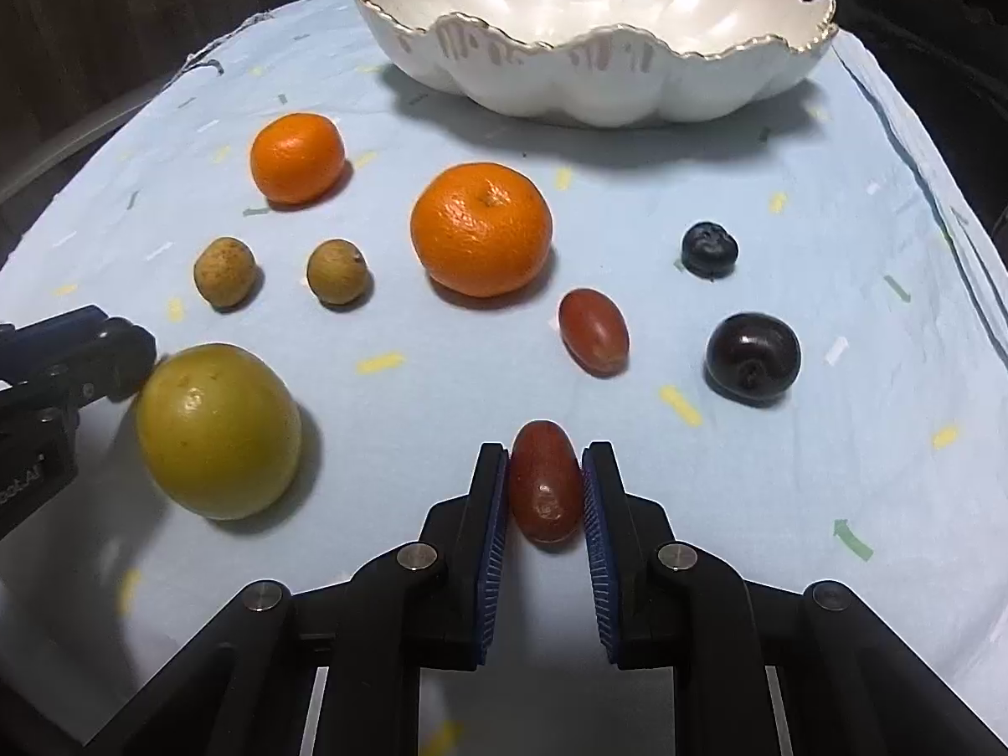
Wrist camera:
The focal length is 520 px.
To push the blueberry at (710, 249) off the farther of the photo's left and right edges, which side of it do I poke, left or right? right
If a tape measure were stretched from the large yellow-green fruit at (220, 429) to the oblong red fruit at (544, 483), which way would it unroll in the image, left or right? right
When the oblong red fruit at (544, 483) is spotted after the large yellow-green fruit at (220, 429) during a straight side-to-side glance across the photo, toward which side, left or right, is the glance moving? right
When carrying the large yellow-green fruit at (220, 429) past obstacles, does the arm need less clearance than with the blueberry at (710, 249)? no
If the arm's fingers were set just wide enough for the blueberry at (710, 249), would they be too wide for the large yellow-green fruit at (220, 429)? no
